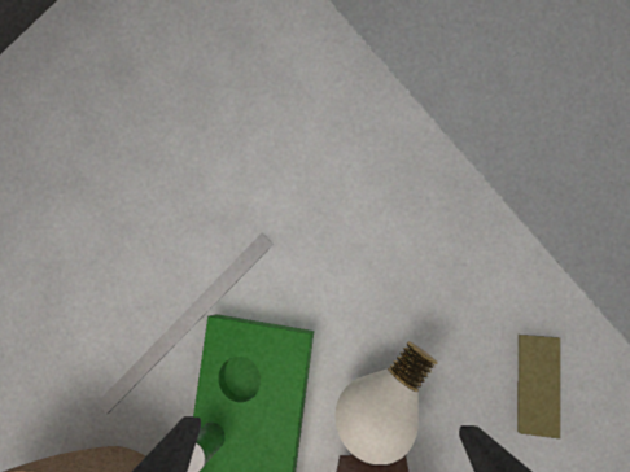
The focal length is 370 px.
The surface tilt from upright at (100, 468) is 12 deg.
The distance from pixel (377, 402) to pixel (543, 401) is 5.1 inches.
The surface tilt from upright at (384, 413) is 61 deg.
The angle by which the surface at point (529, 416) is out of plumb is 90 deg.
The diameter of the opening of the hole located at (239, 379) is 1.5 inches.
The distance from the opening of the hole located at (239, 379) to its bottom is 0.5 inches.
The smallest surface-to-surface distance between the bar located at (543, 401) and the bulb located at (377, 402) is 2.6 inches.
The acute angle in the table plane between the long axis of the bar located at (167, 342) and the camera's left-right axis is 45 deg.
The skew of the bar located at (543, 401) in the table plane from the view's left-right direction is 87 deg.
